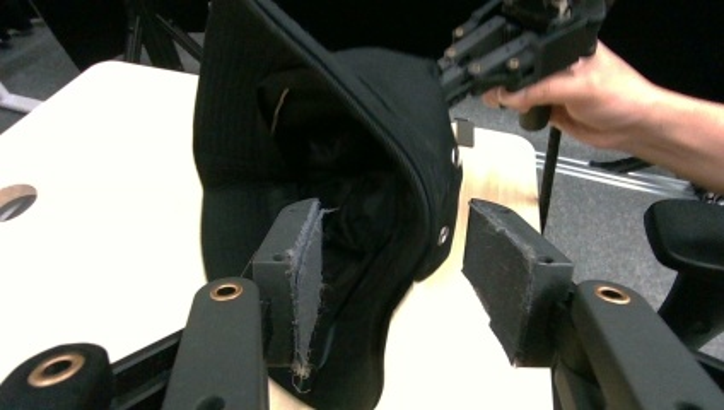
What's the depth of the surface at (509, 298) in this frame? 8.1 cm
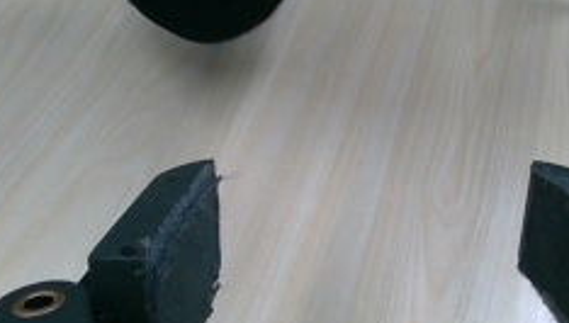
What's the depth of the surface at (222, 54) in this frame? 34.3 cm
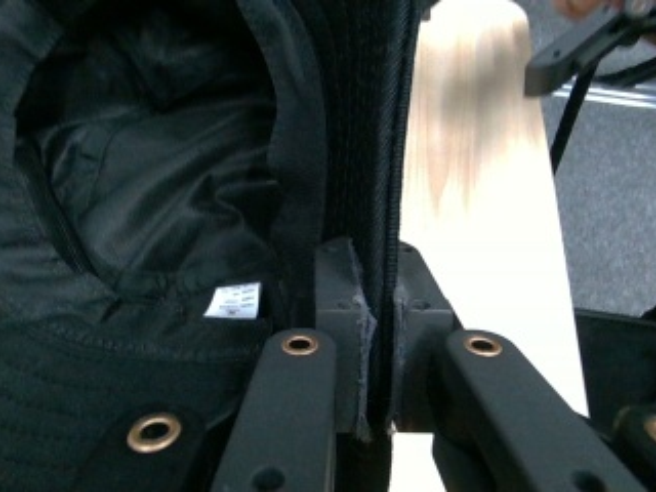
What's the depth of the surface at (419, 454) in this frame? 18.6 cm
